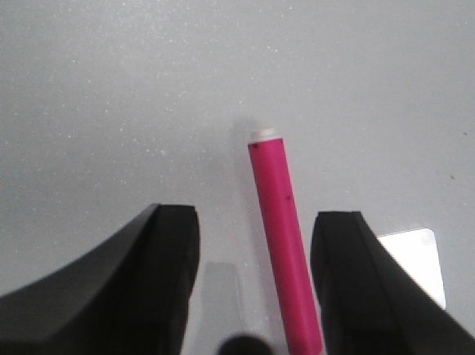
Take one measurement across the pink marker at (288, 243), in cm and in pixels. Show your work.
Real size ≈ 1.4 cm
Endpoints: (268, 247), (301, 241)
Size in the image = √((301 − 268)² + (247 − 241)²) = 34 px
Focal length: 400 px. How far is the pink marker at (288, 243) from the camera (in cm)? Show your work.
Depth = focal length × real size ÷ size in the image = 400 × 1.4 ÷ 34 = 16.5 cm
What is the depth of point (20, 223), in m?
0.171
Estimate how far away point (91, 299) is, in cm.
7.0
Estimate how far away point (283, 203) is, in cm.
16.9
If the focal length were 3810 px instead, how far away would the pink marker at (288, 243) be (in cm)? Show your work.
Depth = focal length × real size ÷ size in the image = 3810 × 1.4 ÷ 34 = 156.9 cm
